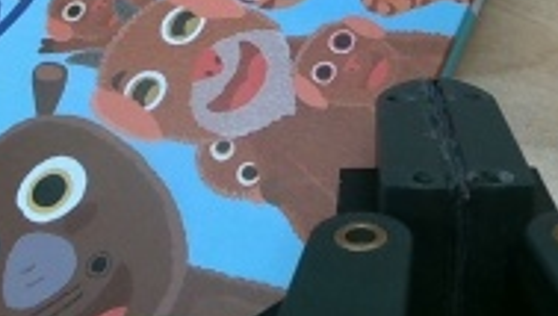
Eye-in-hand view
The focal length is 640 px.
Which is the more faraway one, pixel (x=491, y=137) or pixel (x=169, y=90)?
pixel (x=169, y=90)

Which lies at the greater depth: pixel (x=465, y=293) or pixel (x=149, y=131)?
pixel (x=149, y=131)

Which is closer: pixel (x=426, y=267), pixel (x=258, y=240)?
pixel (x=426, y=267)

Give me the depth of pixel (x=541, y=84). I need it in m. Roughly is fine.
0.12

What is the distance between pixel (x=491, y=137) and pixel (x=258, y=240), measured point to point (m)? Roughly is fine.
0.04

